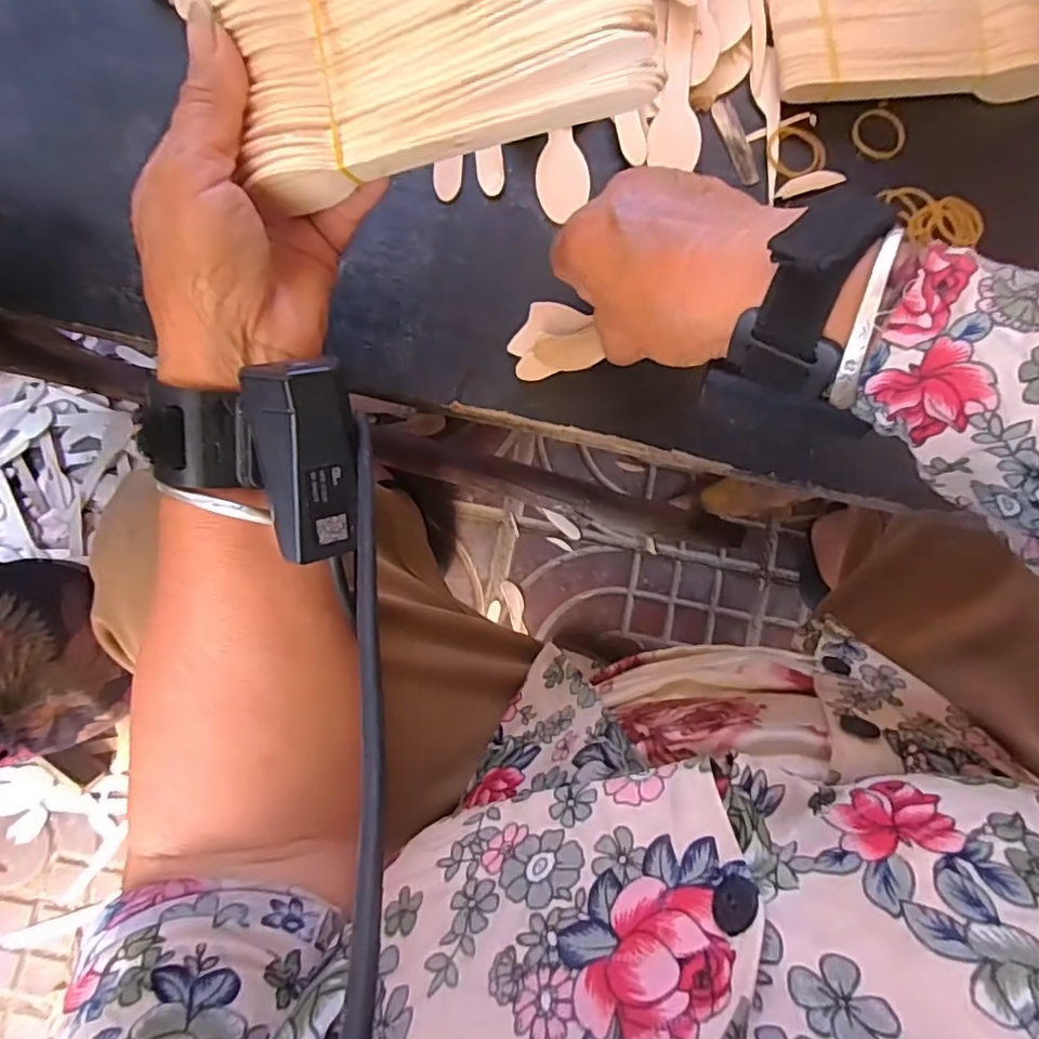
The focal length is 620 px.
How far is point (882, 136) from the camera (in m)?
0.35
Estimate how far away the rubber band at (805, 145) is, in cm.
34.7
